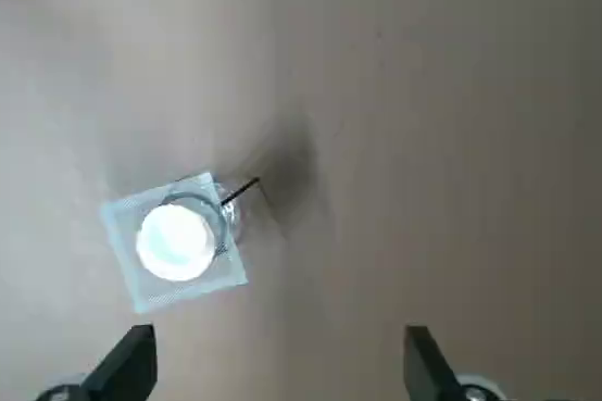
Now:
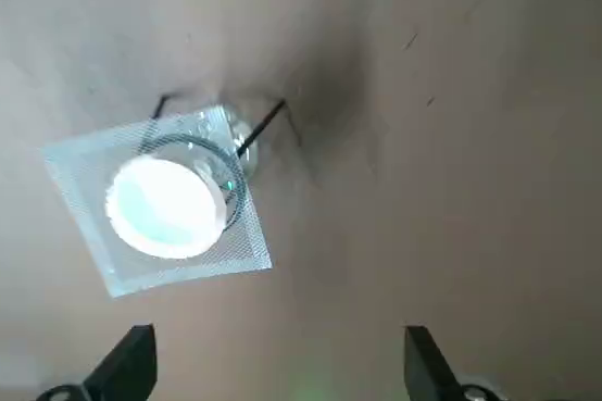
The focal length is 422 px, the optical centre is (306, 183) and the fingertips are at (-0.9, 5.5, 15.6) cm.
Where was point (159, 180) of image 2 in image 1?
[171, 222]
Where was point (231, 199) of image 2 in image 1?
[218, 234]
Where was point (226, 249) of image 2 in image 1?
[216, 270]
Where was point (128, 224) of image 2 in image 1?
[151, 255]
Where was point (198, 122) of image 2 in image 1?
[195, 183]
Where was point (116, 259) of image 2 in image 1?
[142, 283]
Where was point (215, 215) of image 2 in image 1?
[207, 244]
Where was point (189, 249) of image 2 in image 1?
[191, 272]
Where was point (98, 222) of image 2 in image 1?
[131, 256]
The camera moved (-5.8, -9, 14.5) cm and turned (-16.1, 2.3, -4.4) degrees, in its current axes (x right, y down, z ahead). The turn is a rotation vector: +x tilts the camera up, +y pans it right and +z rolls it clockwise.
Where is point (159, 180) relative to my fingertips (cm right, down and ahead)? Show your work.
Same point in image 1: (171, 222)
Lens distortion: small
Corrected for the turn = (171, 222) rotated by (16.1, -2.3, 4.4) degrees = (151, 91)
Parallax in y = 91 - 180 = -89 px
Pixels from centre = 91 - 183 = -92 px
Depth = (focal length * move down - pixels from centre * move ahead) / parallax = (422 * (-9) - (-92) * 14.5) / (-89) = (-3798 - (-1334)) / (-89) = -2464 / (-89) = 27.7 cm
Right of the camera = (x - centre x) * depth / focal length = (159 - 306) * 27.7 / 422 = -9.6 cm
Down from the camera = (y - centre y) * depth / focal length = (180 - 183) * 27.7 / 422 = -0.2 cm
From the fingertips = (right, down, depth) - fingertips = (-9.6, -0.2, 27.7) - (-0.9, 5.5, 15.6) = (-8.7, -5.7, 12.1) cm
Would the fingertips close on that exact spot? no
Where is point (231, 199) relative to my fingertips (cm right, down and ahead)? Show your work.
Same point in image 1: (218, 234)
Lens distortion: small
Corrected for the turn = (218, 234) rotated by (16.1, -2.3, 4.4) degrees = (200, 107)
Parallax in y = 107 - 199 = -92 px
Pixels from centre = 107 - 183 = -76 px
Depth = (focal length * move down - pixels from centre * move ahead) / parallax = (422 * (-9) - (-76) * 14.5) / (-92) = (-3798 - (-1102)) / (-92) = -2696 / (-92) = 29.3 cm
Right of the camera = (x - centre x) * depth / focal length = (231 - 306) * 29.3 / 422 = -5.2 cm
Down from the camera = (y - centre y) * depth / focal length = (199 - 183) * 29.3 / 422 = 1.1 cm
From the fingertips = (right, down, depth) - fingertips = (-5.2, 1.1, 29.3) - (-0.9, 5.5, 15.6) = (-4.3, -4.4, 13.7) cm
Would the fingertips close on that exact spot? no
